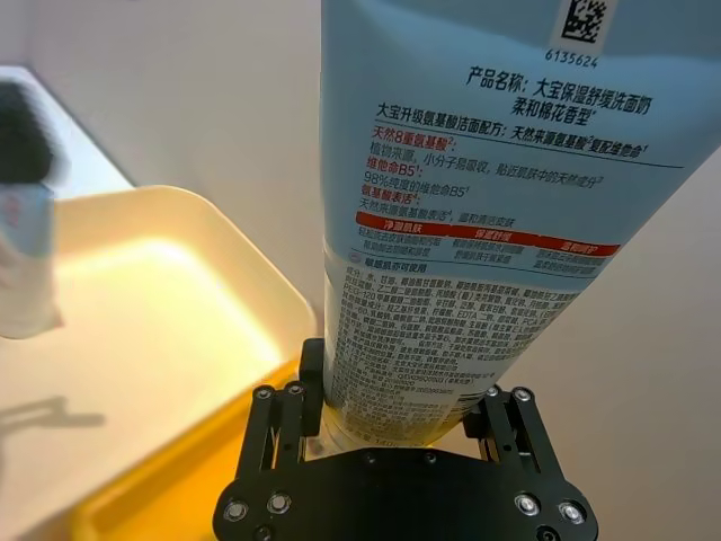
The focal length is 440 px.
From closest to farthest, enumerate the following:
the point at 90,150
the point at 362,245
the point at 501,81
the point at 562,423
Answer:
the point at 501,81
the point at 362,245
the point at 562,423
the point at 90,150

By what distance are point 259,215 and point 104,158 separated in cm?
28.3

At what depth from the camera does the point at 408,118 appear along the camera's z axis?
0.069 m

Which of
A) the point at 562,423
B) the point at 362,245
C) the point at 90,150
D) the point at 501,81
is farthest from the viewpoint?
the point at 90,150

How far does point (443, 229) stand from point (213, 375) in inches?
15.85

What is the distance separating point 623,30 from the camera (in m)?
0.061

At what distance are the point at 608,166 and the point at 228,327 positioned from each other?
0.458 metres

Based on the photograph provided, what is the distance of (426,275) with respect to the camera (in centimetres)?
9.3

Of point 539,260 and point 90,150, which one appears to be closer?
point 539,260

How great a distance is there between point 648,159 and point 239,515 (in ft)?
0.371

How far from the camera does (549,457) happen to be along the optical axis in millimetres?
132

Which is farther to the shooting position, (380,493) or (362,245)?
(380,493)

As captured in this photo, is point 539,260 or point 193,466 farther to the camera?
point 193,466

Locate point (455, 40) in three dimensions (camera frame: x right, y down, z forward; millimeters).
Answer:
(13, -32, 62)

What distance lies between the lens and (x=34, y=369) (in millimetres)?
365

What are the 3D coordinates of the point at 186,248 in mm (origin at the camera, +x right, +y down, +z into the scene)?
(-206, -26, 517)

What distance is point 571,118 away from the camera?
0.226ft

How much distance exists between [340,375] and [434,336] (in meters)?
0.036

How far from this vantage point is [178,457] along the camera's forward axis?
308 millimetres

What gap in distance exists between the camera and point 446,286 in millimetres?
95

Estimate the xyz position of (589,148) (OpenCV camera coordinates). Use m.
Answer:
(0.037, -0.020, 0.072)

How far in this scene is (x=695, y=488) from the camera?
294mm

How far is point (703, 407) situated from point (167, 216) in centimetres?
51.0
